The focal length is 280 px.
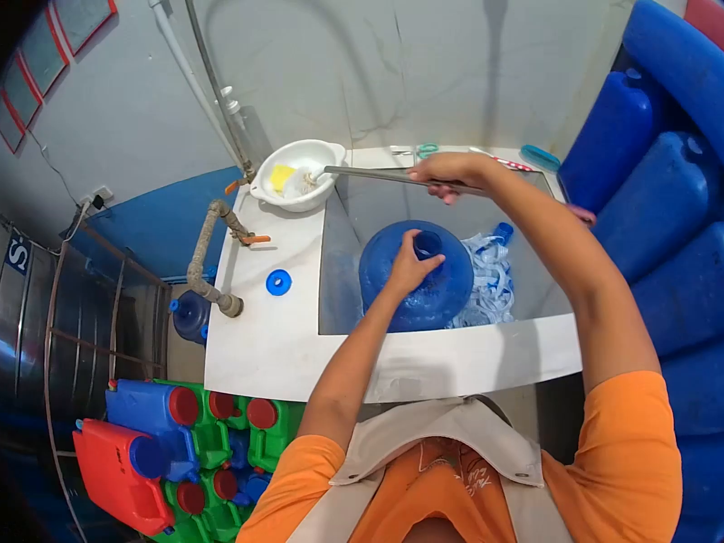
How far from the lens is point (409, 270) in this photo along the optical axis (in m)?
0.480

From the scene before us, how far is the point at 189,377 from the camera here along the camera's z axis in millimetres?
1414

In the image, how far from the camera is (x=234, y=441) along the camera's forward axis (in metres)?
0.940

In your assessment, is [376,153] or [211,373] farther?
[376,153]

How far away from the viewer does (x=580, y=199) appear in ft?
1.598

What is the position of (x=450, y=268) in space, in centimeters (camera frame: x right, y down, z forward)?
(18.6, -0.6, 56.8)

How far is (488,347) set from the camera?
1.565 ft

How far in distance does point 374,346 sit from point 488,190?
0.915 feet

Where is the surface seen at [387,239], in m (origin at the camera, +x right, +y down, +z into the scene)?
(0.055, -0.072, 0.614)

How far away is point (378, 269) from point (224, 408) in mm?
763

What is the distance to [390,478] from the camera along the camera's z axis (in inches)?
8.21

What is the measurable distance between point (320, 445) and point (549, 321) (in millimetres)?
495

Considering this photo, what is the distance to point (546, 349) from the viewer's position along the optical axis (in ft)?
1.464

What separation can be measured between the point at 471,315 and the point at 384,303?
51.9cm

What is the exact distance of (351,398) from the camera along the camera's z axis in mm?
351

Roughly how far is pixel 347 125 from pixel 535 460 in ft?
2.457

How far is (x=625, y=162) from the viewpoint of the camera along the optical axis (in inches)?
13.39

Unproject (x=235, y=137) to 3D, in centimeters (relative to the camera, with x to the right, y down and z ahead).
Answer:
(-28.8, -29.3, 52.0)

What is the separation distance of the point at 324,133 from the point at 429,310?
50.9cm
